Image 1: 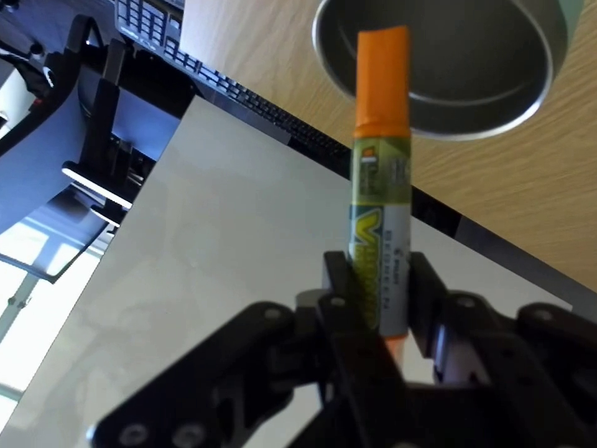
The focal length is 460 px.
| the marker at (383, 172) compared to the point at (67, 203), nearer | The marker at (383, 172) |
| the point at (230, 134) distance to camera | 661mm |
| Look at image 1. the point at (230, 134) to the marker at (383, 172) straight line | 535mm |
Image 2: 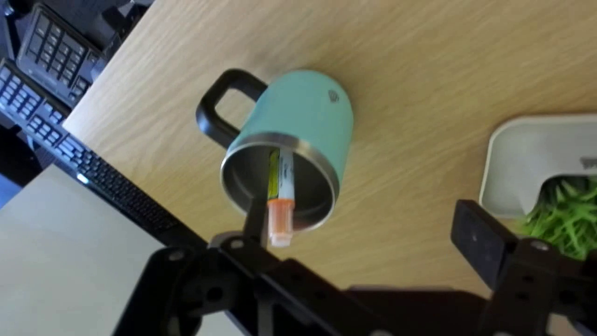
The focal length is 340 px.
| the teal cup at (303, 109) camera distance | 251mm |
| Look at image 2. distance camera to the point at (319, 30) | 278mm |
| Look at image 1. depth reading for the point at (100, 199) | 2560mm |
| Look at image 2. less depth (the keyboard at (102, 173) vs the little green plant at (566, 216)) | The little green plant |
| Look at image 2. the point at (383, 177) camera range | 371mm |
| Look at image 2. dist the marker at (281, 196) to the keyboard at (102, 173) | 604mm |
